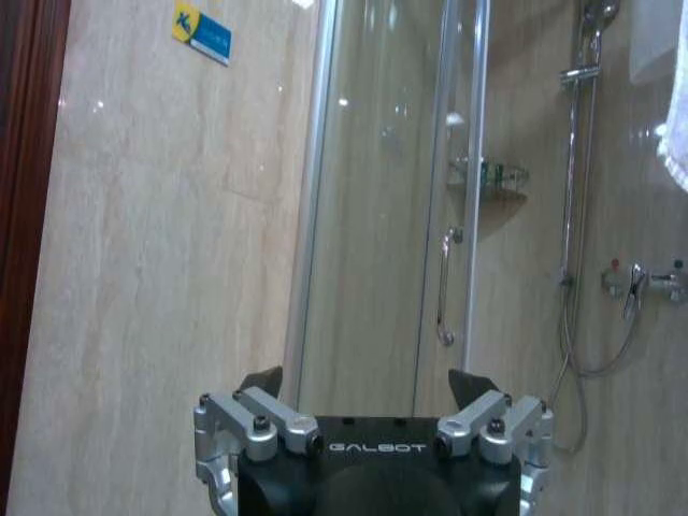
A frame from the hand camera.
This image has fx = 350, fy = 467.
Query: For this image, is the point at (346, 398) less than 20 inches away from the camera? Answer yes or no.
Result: no
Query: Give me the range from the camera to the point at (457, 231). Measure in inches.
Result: 24 inches
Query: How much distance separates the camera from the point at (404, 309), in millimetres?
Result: 644 millimetres
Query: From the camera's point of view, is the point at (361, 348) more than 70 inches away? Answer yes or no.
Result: no
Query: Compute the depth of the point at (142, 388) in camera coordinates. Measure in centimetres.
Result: 66 centimetres
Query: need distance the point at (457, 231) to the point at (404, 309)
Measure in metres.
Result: 0.14 metres
